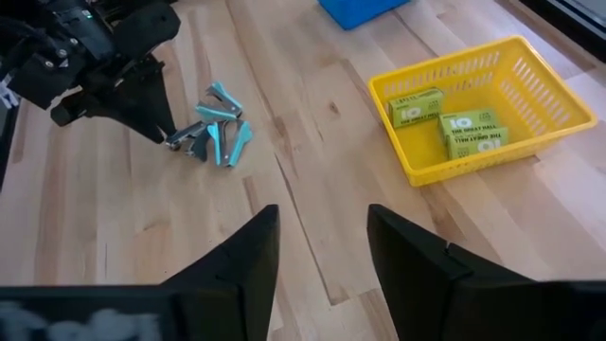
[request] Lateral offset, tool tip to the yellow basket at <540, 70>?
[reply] right: 20 cm
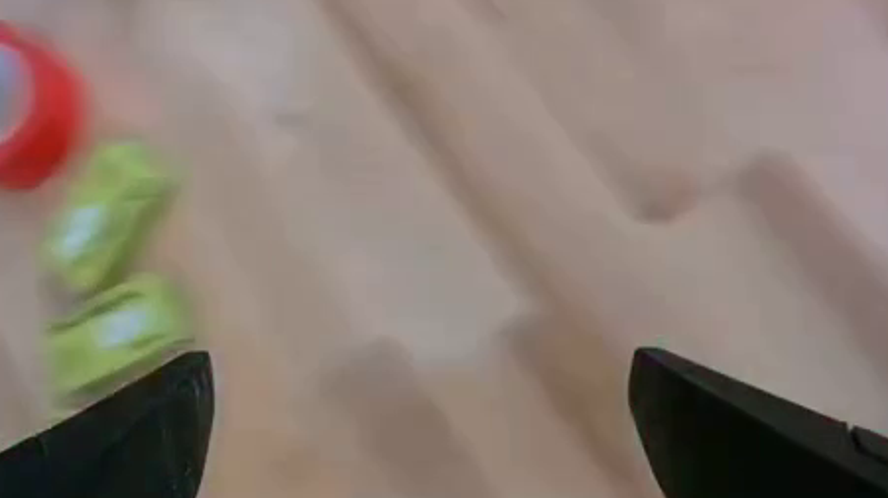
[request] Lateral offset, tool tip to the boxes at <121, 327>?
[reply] left: 10 cm
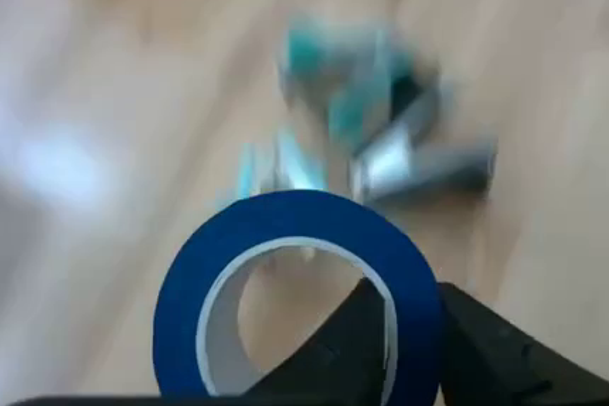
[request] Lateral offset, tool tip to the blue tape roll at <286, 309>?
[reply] left: 5 cm
